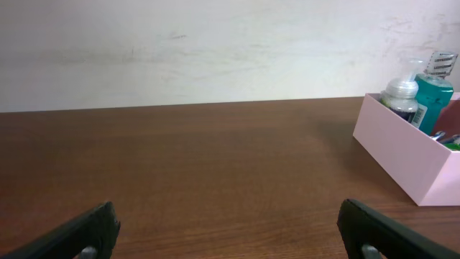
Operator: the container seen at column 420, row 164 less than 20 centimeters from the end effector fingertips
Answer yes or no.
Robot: no
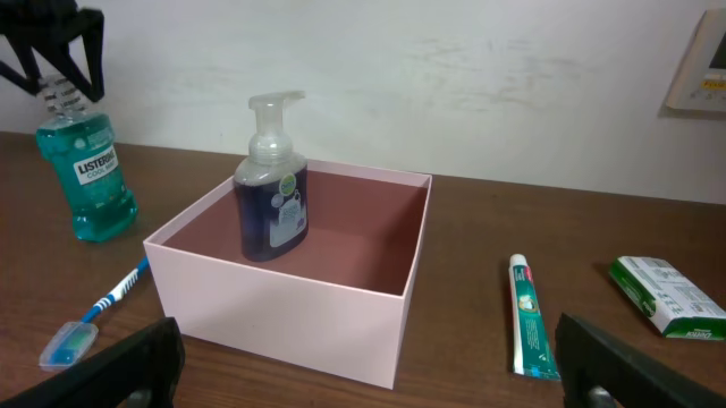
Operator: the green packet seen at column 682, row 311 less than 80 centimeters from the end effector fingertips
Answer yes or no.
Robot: yes
